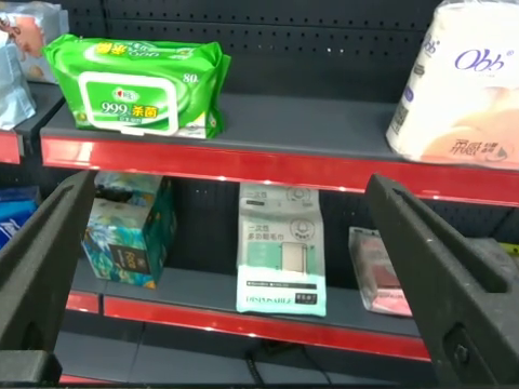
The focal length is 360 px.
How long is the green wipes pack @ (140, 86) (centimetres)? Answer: roughly 18.2 cm
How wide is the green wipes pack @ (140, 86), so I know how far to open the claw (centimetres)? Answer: roughly 10.4 cm
